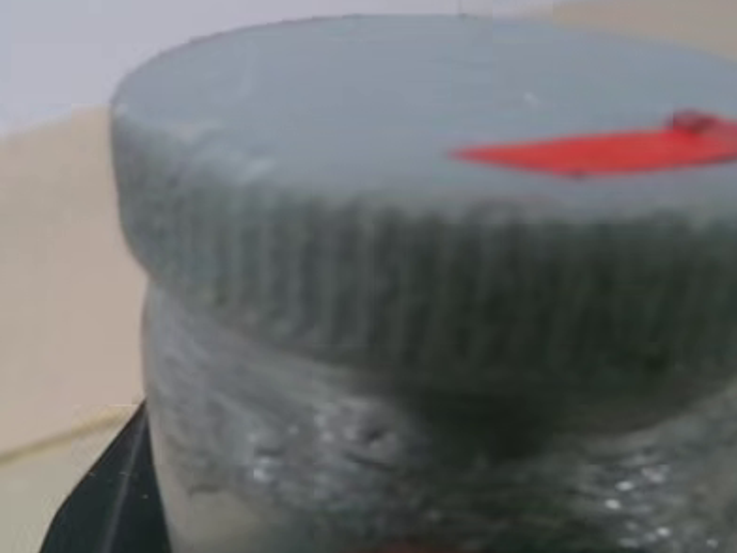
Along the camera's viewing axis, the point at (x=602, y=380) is 55mm out.
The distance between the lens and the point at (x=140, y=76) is 68mm.
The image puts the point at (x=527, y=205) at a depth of 51mm.
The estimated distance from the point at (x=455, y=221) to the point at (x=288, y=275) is 12mm.
